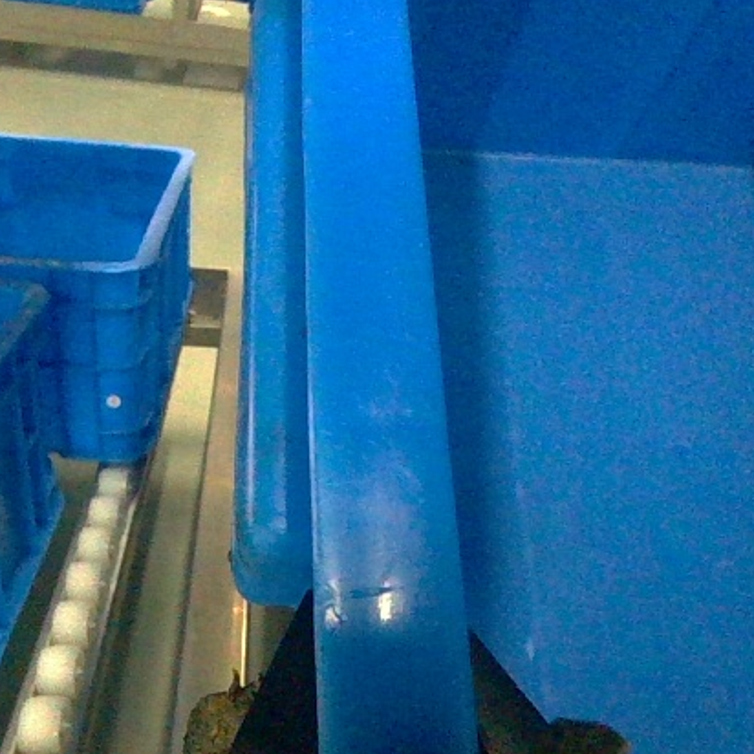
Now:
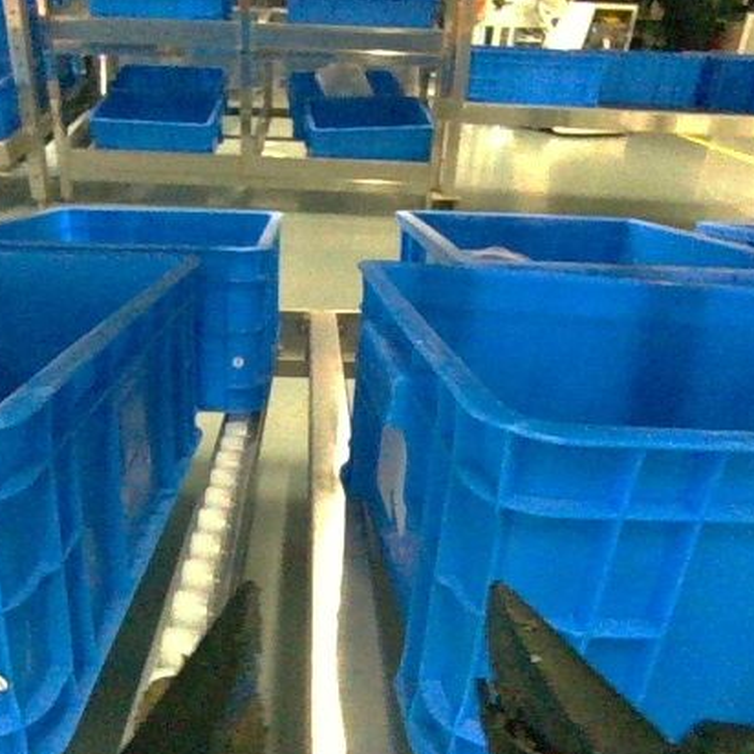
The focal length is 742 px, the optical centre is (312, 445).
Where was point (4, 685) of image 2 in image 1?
out of view
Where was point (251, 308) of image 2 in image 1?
[127, 339]
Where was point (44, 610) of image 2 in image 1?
out of view
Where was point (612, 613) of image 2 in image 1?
out of view
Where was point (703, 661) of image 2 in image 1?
out of view
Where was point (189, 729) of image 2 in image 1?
on the gripper
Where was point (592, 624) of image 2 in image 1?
out of view
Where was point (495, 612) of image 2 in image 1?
on the gripper
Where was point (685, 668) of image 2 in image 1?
out of view
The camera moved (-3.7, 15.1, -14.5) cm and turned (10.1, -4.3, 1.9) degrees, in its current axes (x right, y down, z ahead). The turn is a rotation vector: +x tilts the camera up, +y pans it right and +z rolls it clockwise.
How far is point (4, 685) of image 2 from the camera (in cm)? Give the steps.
Match in image 1: out of view, so can't triangulate
Depth by eye: about 28.9 cm
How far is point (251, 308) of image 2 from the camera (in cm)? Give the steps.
Match in image 1: (127, 339)
Lens distortion: small
Without the rotation = (127, 339) rotated by (-10.1, 4.3, -1.9) degrees = (185, 476)
Parallax in y = 476 - 308 = 168 px
Pixels from centre = 476 - 445 = 31 px
Depth = (focal length * move down - pixels from centre * move ahead) / parallax = (742 * 15.1 - 31 * (-14.5)) / 168 = (11204.2 - (-449.5)) / 168 = 11653.7 / 168 = 69.4 cm
